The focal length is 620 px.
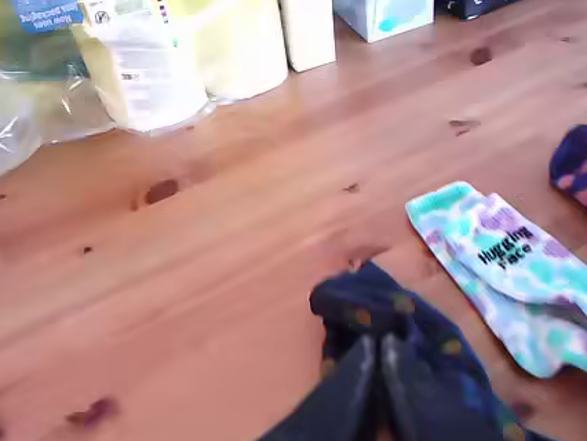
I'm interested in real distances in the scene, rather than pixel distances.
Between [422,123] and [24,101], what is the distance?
16.11 inches

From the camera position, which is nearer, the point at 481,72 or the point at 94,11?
the point at 94,11

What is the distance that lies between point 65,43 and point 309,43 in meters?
0.27

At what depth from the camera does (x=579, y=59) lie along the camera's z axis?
27.67 inches

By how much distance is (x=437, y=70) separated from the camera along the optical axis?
2.379 feet

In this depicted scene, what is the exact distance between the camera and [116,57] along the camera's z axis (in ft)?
2.10

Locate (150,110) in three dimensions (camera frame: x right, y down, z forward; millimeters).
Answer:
(-152, -118, 691)

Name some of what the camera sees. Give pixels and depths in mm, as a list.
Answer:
- tabletop (182, 283): 544 mm

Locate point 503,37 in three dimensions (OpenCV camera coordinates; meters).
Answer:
(0.262, -0.229, 0.759)

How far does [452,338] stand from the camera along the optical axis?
1.324ft

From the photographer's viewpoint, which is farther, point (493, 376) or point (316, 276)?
point (316, 276)

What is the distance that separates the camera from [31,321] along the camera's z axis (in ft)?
1.77

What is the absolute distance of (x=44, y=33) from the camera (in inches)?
24.62

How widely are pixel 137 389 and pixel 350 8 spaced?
0.55 metres

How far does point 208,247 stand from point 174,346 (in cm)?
10.5

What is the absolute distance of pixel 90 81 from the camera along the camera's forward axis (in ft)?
2.23

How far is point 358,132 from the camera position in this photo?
2.172 ft

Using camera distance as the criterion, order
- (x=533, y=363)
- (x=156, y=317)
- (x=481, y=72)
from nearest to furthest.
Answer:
(x=533, y=363) → (x=156, y=317) → (x=481, y=72)
